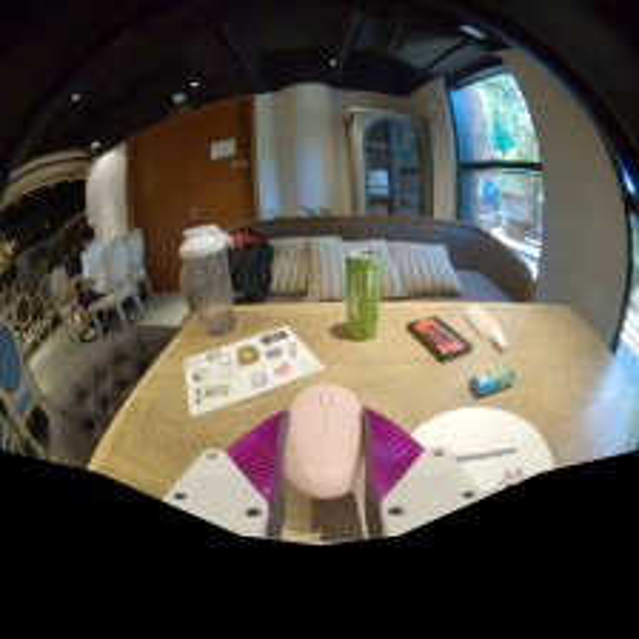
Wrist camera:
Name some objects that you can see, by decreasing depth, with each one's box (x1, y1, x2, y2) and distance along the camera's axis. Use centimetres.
glass door cabinet: [348, 108, 431, 217], 209.1 cm
black backpack: [228, 231, 274, 302], 125.7 cm
striped pillow: [268, 237, 322, 294], 123.7 cm
striped pillow: [305, 240, 405, 302], 119.4 cm
striped pillow: [388, 242, 465, 297], 114.8 cm
white glue bottle: [462, 305, 508, 351], 46.0 cm
black red cassette tape: [408, 317, 474, 362], 39.9 cm
clear shaker bottle: [180, 225, 237, 337], 39.7 cm
green can: [345, 248, 382, 339], 38.1 cm
sticker sheet: [183, 328, 322, 416], 37.3 cm
blue green battery: [468, 368, 516, 397], 28.7 cm
white round paper: [414, 408, 553, 494], 20.7 cm

